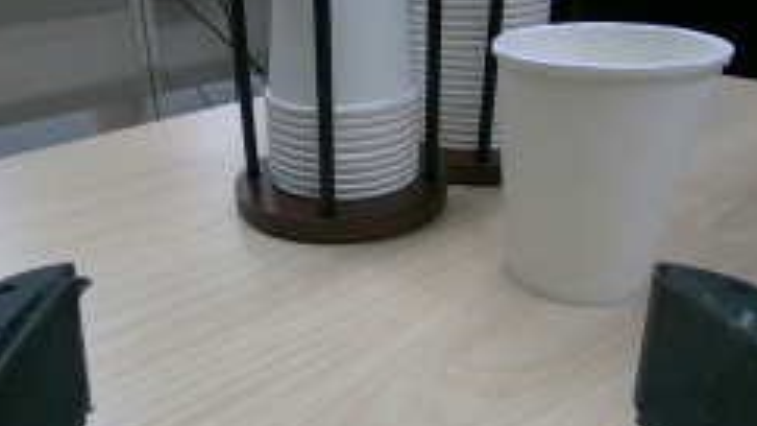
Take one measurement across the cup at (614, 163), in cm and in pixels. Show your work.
Physical size ≈ 10.7 cm
Edges: (614, 23), (614, 302)
Apparent size = 302 - 23 = 279 px
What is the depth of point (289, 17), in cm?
29.4
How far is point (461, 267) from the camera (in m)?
0.281
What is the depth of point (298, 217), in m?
0.304
